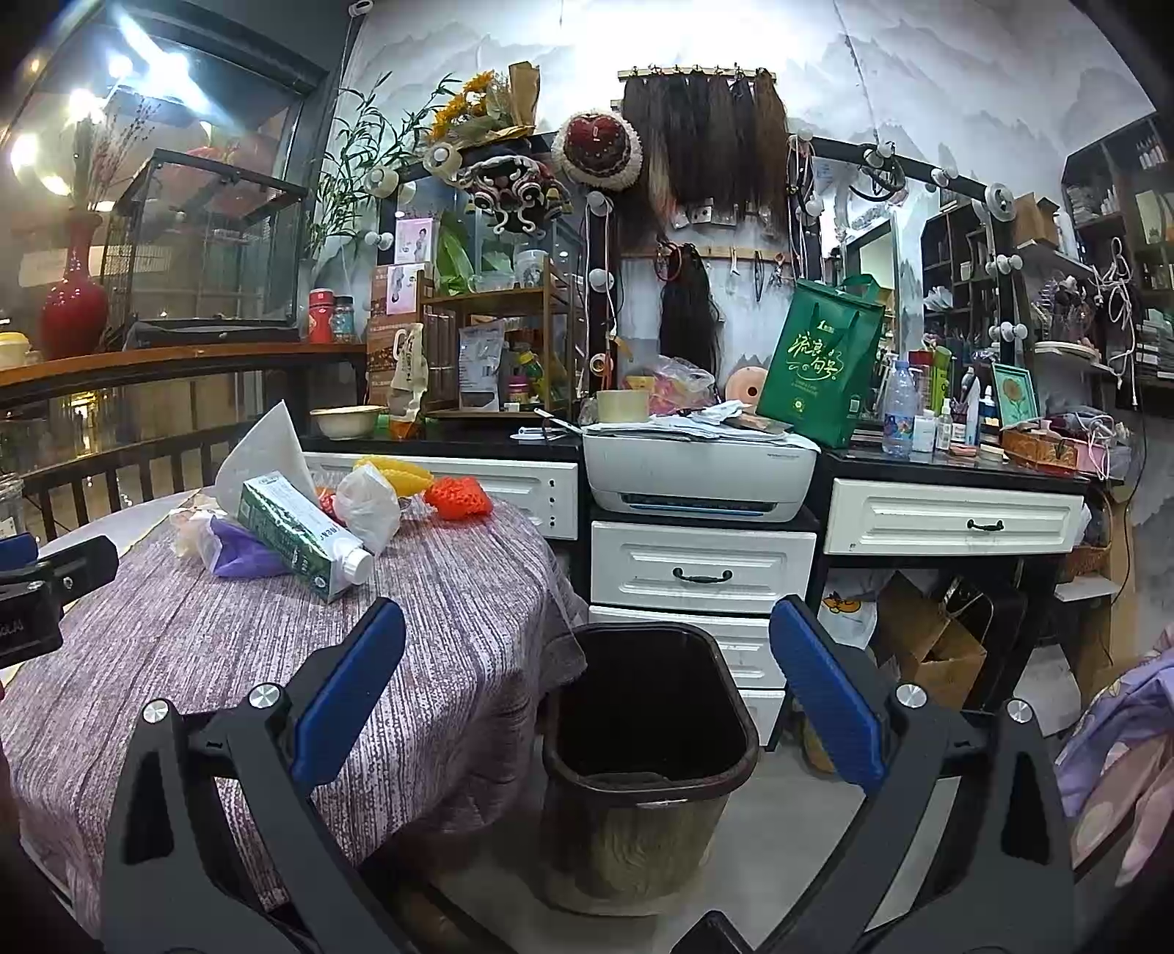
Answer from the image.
Suppose a camera move to centre the carton at column 301, row 533 is too large. Which side of centre will the carton at column 301, row 533 end up on, left or right?
right

To push the green bag at column 822, row 368 out of the shot without it ever being centred, should the camera turn right or left?
left

